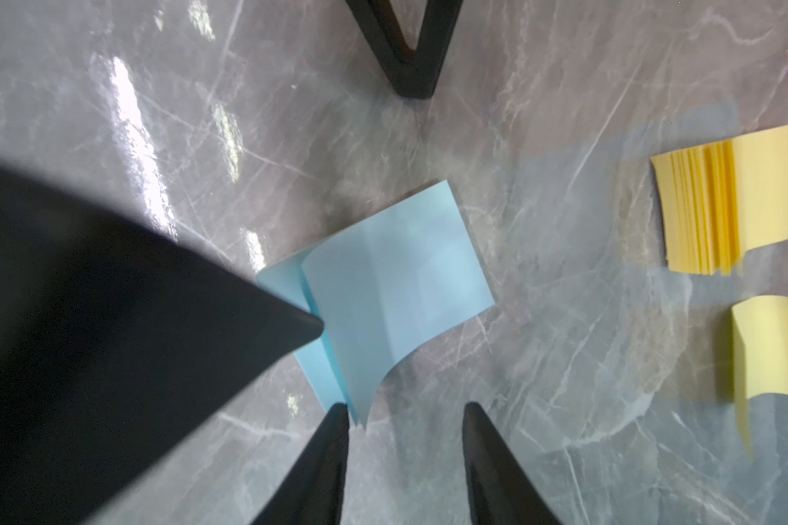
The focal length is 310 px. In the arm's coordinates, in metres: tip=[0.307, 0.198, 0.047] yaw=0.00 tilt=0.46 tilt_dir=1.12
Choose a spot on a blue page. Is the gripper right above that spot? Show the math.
Blue page: at (396, 281)
Where the gripper would land: (391, 367)
Error right in the picture: about 0.001 m
Error up in the picture: about 0.035 m
Picture right, in the arm's axes = (cos(yaw), sin(yaw)) = (cos(0.00), sin(0.00)) = (1.000, 0.000)
Picture up, in the arm's axes = (-sin(yaw), cos(yaw)) = (0.000, 1.000)
Move = error right * picture right + error up * picture up = 0.001 * (1.000, 0.000) + 0.035 * (0.000, 1.000) = (0.001, 0.035) m
Target = tip + move = (0.307, 0.198) + (0.001, 0.035) = (0.308, 0.233) m
Length of the move = sqrt(0.001^2 + 0.035^2) = 0.035 m
Lined up (within 0.02 m)? 0.035 >= 0.02, so no
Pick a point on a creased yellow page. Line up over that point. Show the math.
Creased yellow page: at (766, 151)
Where the gripper would land: (391, 367)
Error right in the picture: about 0.179 m
Error up in the picture: about 0.089 m
Picture right, in the arm's axes = (cos(yaw), sin(yaw)) = (cos(0.00), sin(0.00)) = (1.000, 0.000)
Picture up, in the arm's axes = (-sin(yaw), cos(yaw)) = (0.000, 1.000)
Move = error right * picture right + error up * picture up = 0.179 * (1.000, 0.000) + 0.089 * (0.000, 1.000) = (0.179, 0.089) m
Target = tip + move = (0.307, 0.198) + (0.179, 0.089) = (0.486, 0.287) m
Length of the move = sqrt(0.179^2 + 0.089^2) = 0.200 m
Lined up before moving (within 0.02 m)? 0.200 >= 0.02, so no
